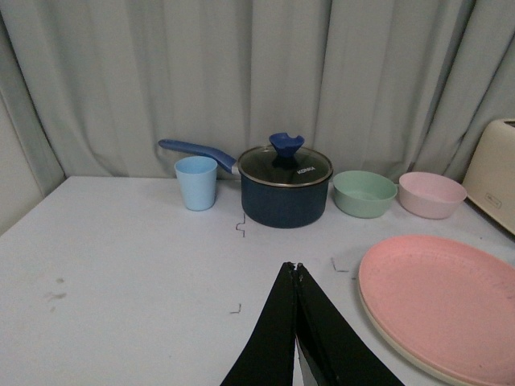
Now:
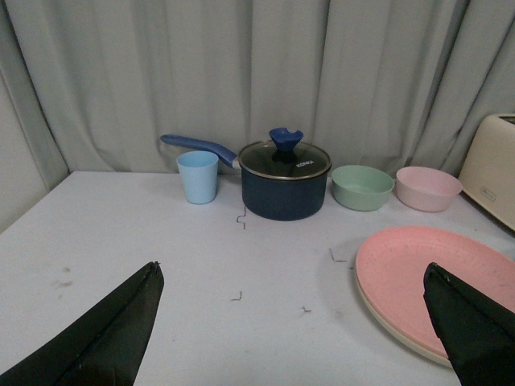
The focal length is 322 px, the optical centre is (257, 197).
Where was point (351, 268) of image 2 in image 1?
[353, 278]
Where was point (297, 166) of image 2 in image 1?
[298, 172]
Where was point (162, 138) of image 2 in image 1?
[159, 143]
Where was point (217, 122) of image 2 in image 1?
[216, 127]
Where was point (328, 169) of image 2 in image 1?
[330, 175]
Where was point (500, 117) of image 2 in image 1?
[505, 122]
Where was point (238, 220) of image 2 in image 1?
[237, 228]
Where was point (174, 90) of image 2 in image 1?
[172, 94]
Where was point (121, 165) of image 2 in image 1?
[118, 170]
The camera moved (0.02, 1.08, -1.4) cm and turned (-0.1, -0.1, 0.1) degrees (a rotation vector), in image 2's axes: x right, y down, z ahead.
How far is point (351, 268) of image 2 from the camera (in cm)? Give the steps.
Same point in image 1: (353, 278)
Lens distortion: small
Corrected for the turn = (353, 278) rotated by (0.1, 0.1, -0.1) degrees = (354, 277)
Disparity in y = 277 − 268 = 9 px, too small to triangulate
Estimated depth ≈ 47.1 cm
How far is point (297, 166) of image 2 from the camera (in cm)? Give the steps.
Same point in image 1: (298, 172)
Lens distortion: small
Corrected for the turn = (298, 172) rotated by (0.1, 0.1, -0.1) degrees = (299, 171)
Disparity in y = 171 − 166 = 5 px, too small to triangulate
Estimated depth ≈ 55.0 cm
